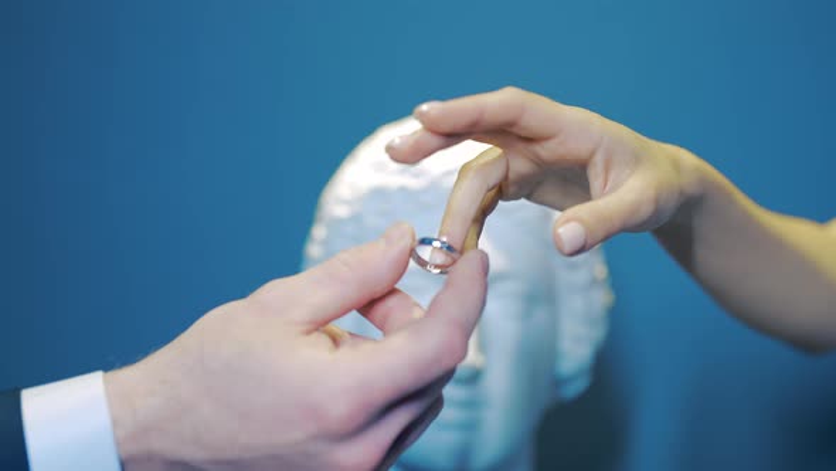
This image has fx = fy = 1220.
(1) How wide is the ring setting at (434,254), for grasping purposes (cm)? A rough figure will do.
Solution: 2 centimetres
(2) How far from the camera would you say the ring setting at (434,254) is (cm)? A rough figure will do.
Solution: 55 centimetres
